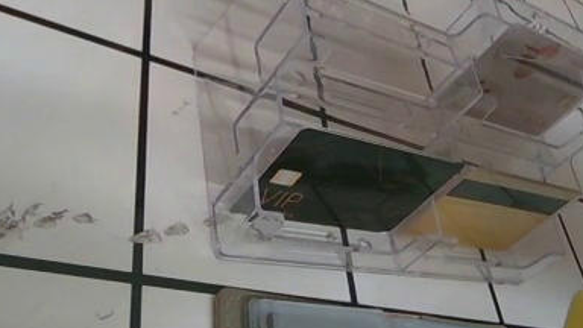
If a divider were set up midway between the pale card at (530, 73) and the dark card at (363, 189), which compartment would the dark card at (363, 189) end up in, from the camera's view: left or right? Answer: left
If I put my fingers on the right side of the pale card at (530, 73), from the camera's view, are they between the pale card at (530, 73) and the dark card at (363, 189)? Answer: no
Scanning this photo from bottom to top, which do you reach first, the pale card at (530, 73) or the dark card at (363, 189)? Answer: the dark card
If the image were cropped to keep only x < width / 2, would the gold card at (507, 220) be cut out? Answer: yes
Which way should the wrist camera pan, right or left, to bring the gold card at (507, 220) to the middle of the image? Answer: right
